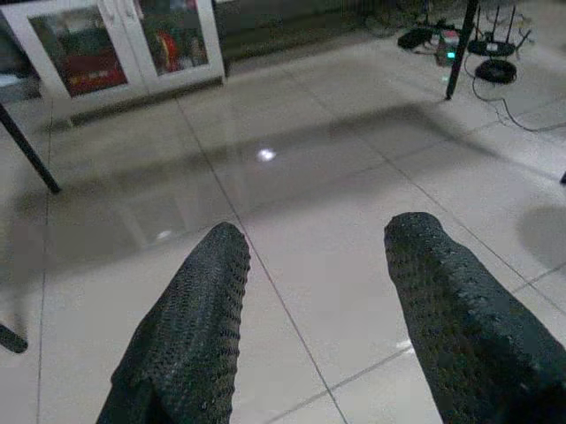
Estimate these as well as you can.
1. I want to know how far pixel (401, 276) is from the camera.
87 mm
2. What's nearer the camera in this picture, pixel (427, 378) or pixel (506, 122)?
pixel (427, 378)
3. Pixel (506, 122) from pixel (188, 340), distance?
1490 mm
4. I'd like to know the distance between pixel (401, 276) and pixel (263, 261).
855 mm
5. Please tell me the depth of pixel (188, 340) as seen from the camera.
59 mm
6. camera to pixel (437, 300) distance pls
70 mm
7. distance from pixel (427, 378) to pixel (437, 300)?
17 mm
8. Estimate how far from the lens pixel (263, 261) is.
930 mm
